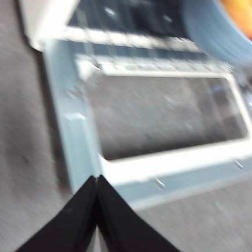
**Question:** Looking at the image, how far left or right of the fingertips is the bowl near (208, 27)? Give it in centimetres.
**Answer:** For the bowl near (208, 27): 11.9 centimetres to the right.

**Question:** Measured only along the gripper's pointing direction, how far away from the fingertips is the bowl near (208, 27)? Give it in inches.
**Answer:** Something like 7.7 inches.

